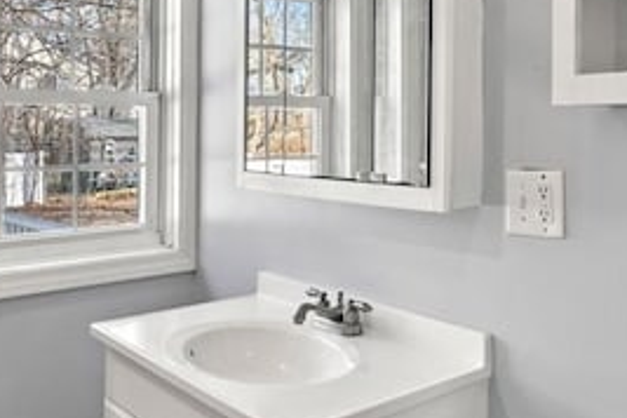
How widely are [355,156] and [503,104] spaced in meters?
0.37

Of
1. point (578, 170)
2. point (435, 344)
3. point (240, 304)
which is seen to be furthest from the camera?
point (240, 304)

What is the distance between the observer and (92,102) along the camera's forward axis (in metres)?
2.28

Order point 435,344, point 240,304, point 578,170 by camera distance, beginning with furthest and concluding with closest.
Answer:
1. point 240,304
2. point 435,344
3. point 578,170

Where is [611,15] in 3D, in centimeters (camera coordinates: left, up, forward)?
(-52, 34, 120)

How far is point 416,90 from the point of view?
1.49 metres

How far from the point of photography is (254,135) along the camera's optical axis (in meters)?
1.96

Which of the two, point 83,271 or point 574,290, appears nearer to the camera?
point 574,290

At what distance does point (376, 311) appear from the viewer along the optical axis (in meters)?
1.76

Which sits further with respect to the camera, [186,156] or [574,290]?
[186,156]

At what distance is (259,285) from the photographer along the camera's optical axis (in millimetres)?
2147

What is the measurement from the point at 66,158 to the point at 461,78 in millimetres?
1390

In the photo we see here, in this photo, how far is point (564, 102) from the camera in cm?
115

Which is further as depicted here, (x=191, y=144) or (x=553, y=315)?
(x=191, y=144)

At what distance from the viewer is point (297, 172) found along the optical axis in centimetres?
181

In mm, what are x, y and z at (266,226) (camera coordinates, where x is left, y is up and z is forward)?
(135, -43, 2132)

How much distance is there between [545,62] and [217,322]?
3.35 feet

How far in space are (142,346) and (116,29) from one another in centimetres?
115

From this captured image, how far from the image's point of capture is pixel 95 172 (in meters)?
2.35

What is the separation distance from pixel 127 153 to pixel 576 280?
5.17 ft

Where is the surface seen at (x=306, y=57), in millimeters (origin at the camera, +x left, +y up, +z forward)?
(16, 384, 1762)

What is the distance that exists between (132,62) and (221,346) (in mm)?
1061

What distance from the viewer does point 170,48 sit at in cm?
236
